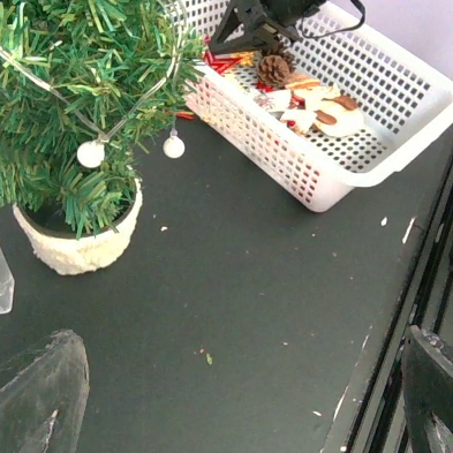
Within 2 in, is the end effector aimed at the tree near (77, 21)? -> nope
Work out how far the tree is from the camera's viewpoint. Reply in plain English. -> I'd estimate 9.2 in.
